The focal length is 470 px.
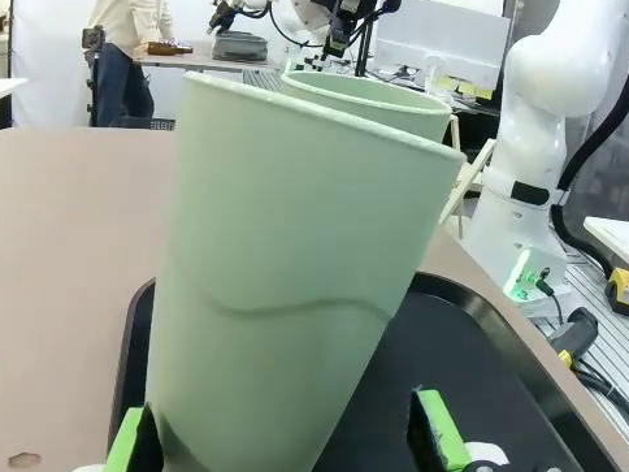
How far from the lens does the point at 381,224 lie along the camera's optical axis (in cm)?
10.2

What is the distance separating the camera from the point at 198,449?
131mm

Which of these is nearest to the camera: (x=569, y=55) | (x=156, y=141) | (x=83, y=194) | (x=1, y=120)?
(x=83, y=194)

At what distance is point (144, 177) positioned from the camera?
510 mm

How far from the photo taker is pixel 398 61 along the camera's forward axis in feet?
7.193

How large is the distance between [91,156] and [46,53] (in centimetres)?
270.2

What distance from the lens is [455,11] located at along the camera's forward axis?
6.222 feet

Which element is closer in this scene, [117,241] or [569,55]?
[117,241]

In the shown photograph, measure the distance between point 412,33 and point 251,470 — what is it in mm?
2253

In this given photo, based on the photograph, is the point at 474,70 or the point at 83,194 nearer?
the point at 83,194

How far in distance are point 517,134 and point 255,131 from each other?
0.619m

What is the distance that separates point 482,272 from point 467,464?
14.15 inches

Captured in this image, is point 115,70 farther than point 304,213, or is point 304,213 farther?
point 115,70

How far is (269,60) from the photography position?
1.996 meters

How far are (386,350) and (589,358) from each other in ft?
1.470

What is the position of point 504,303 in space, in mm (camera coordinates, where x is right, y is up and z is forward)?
(167, -58, 389)

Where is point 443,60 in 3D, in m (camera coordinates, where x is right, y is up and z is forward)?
(0.604, 0.813, 2.035)

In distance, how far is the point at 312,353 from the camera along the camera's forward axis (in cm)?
11.5

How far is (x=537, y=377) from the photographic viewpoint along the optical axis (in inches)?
11.19

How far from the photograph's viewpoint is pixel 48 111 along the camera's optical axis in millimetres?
2715

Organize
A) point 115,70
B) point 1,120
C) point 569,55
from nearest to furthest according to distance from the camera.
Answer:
point 569,55, point 115,70, point 1,120

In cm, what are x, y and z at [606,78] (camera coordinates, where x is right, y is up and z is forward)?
(37.2, 20.1, 49.7)

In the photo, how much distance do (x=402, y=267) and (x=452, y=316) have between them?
258 mm
